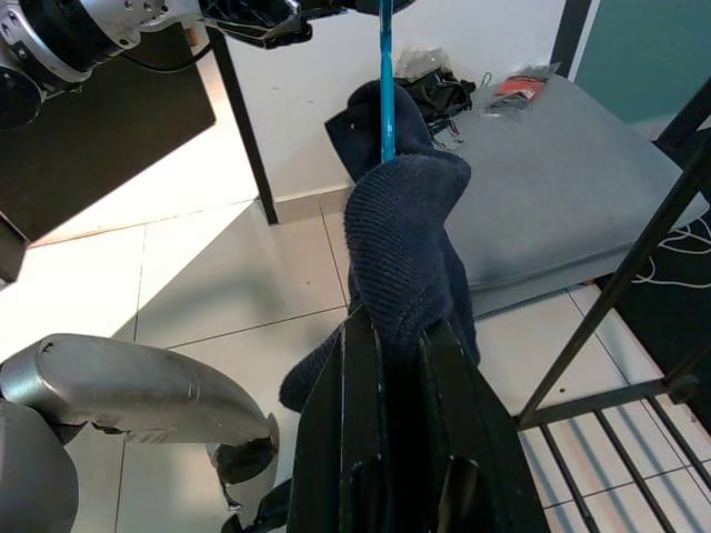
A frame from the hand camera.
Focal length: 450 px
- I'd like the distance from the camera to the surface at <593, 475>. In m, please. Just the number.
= 0.797
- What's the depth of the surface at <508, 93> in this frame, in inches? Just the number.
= 39.3
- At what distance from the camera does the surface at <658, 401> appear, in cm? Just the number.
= 84.5
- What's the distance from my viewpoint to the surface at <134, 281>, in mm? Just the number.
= 1211
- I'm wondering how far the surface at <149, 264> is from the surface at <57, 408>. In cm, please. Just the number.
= 92.3
